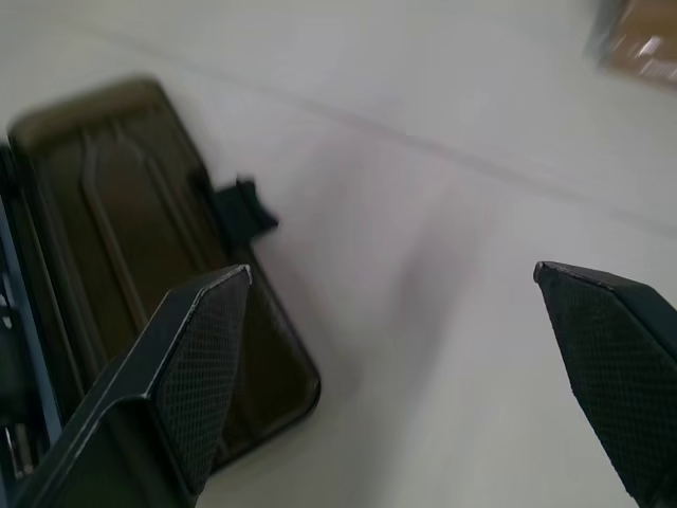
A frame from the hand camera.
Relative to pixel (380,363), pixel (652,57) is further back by 4 in.
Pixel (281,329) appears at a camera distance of 7 in.
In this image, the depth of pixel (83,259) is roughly 7 in.
